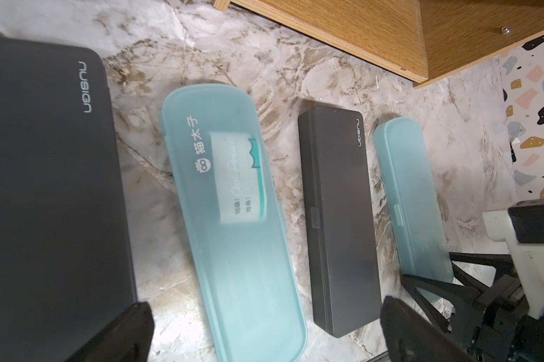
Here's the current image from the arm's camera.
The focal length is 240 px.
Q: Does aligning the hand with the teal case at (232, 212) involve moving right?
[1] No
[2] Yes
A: 1
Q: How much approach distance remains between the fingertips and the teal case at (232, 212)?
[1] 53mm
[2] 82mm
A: 2
